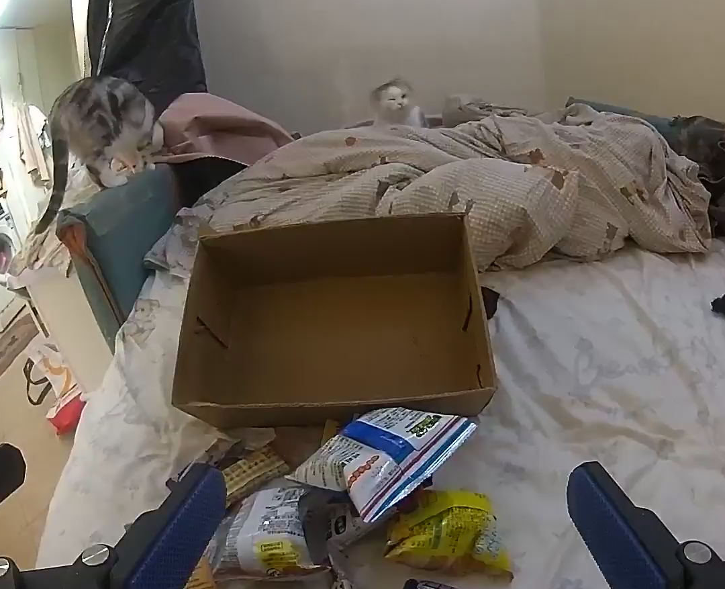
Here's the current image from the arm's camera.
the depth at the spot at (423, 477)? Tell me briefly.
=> Around 9.3 inches.
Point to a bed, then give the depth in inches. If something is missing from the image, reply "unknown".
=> (650, 386), 13.4 inches
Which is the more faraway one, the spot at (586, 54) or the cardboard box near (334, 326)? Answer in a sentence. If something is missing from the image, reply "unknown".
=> That would be the spot at (586, 54).
